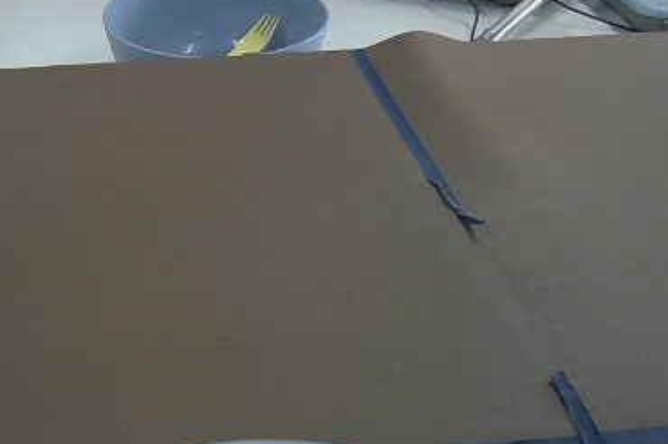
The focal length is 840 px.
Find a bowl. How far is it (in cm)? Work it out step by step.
Location: (194, 15)
Endpoints: (103, 21), (327, 10)
Size in the image = sqrt((327 - 103)^2 + (21 - 10)^2) = 224 px
True size: about 19.6 cm
Distance from the camera = focal length * true size / size in the image = 840 * 19.6 / 224 = 73.5 cm
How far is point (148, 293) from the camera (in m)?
0.423
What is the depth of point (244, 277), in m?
0.433
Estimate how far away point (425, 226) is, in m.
0.468
